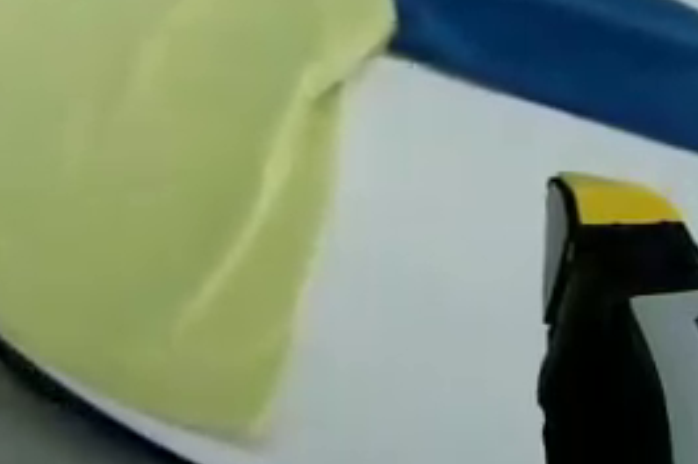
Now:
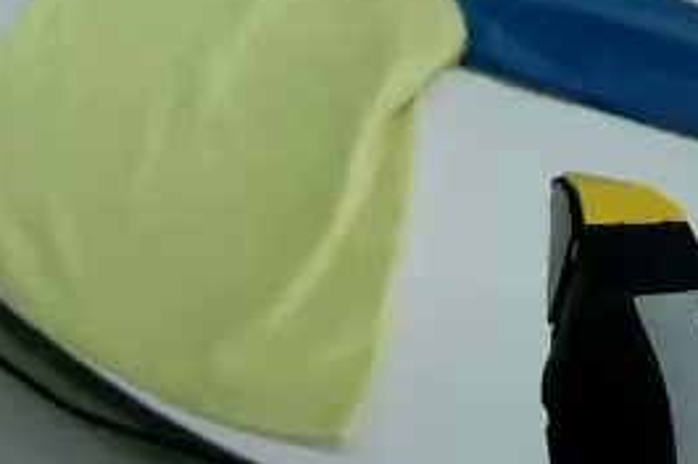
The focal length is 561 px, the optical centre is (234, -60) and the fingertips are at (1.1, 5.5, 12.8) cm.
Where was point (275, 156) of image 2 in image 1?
[197, 146]
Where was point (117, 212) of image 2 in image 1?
[46, 202]
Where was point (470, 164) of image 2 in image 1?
[395, 158]
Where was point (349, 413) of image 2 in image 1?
[261, 408]
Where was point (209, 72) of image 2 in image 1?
[140, 59]
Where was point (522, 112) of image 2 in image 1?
[456, 102]
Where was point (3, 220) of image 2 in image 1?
out of view
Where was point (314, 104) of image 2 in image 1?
[238, 91]
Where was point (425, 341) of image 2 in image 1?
[341, 339]
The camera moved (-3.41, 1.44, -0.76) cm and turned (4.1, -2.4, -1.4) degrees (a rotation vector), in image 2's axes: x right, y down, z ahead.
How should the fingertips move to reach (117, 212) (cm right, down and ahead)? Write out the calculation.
Same point in image 1: (46, 202)
Lens distortion: too large to triangulate
Depth by eye ~ 28.8 cm
Right of the camera ~ -6.7 cm
Down from the camera ~ 15.5 cm
From the fingertips = (right, down, depth) - fingertips = (-6.7, 15.5, 28.8) - (1.1, 5.5, 12.8) = (-7.8, 10.0, 16.0) cm
Is that point where the fingertips would close? no
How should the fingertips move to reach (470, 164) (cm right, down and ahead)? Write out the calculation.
Same point in image 1: (395, 158)
Lens distortion: too large to triangulate
Depth by eye ~ 26.2 cm
Right of the camera ~ 12.5 cm
Down from the camera ~ 11.9 cm
From the fingertips = (right, down, depth) - fingertips = (12.5, 11.9, 26.2) - (1.1, 5.5, 12.8) = (11.4, 6.4, 13.4) cm
Is that point where the fingertips would close? no
